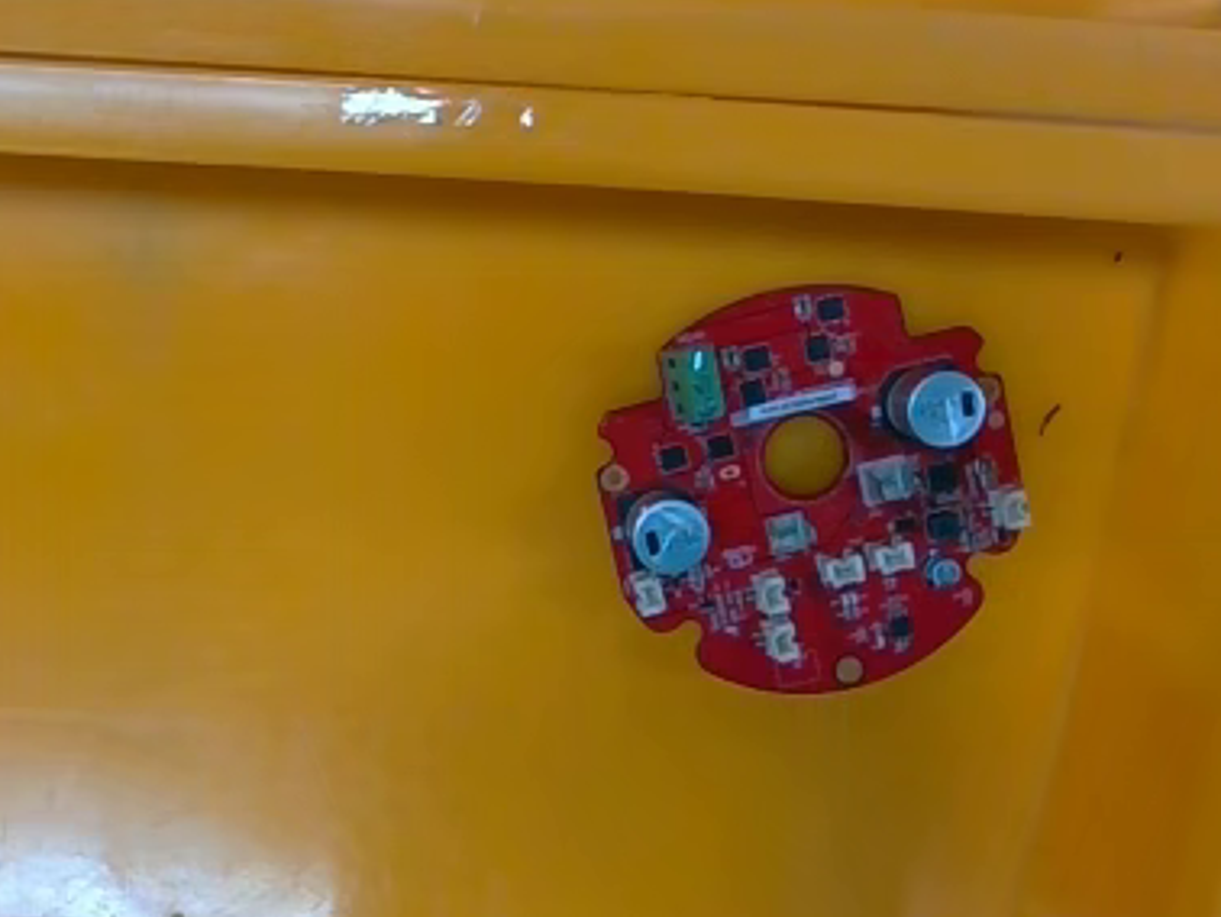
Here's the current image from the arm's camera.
Query: Let's figure out how wide the spare round red board near (812, 489) is. Use cm. Number only.
Result: 9.1
